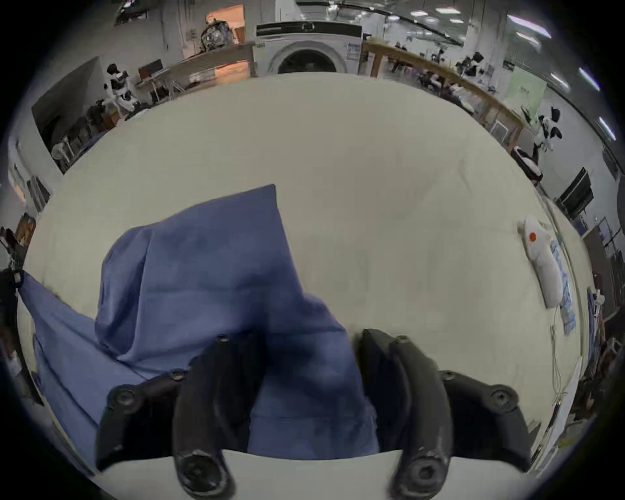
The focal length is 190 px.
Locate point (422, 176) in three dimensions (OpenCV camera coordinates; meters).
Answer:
(0.152, -0.101, 0.214)

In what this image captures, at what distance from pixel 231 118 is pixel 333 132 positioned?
0.182 meters

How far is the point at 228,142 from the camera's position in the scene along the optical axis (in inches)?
8.72

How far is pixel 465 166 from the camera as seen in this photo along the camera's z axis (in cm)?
23.5

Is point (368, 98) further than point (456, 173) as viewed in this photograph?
Yes

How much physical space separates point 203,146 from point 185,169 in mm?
49

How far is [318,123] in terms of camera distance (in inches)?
9.54

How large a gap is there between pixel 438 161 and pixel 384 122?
11.4 cm

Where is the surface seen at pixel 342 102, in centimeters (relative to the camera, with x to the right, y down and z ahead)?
(5.7, -28.4, 27.8)

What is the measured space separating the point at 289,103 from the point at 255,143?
0.137 metres

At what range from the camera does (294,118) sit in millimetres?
247

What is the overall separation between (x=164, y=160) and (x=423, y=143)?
0.432 meters

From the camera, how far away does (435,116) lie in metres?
0.298

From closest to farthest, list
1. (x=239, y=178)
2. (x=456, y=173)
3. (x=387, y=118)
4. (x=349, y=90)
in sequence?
(x=239, y=178)
(x=456, y=173)
(x=387, y=118)
(x=349, y=90)

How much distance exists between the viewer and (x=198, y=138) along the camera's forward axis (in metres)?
0.230

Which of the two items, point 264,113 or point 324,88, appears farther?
point 324,88

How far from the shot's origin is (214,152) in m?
0.214

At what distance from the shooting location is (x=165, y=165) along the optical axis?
8.23 inches

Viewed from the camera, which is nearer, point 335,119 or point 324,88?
point 335,119

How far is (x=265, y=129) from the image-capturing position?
0.233m

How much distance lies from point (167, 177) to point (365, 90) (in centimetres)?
44.9

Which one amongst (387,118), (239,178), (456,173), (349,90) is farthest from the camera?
(349,90)

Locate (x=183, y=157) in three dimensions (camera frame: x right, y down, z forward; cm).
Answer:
(-19.7, -14.1, 21.4)
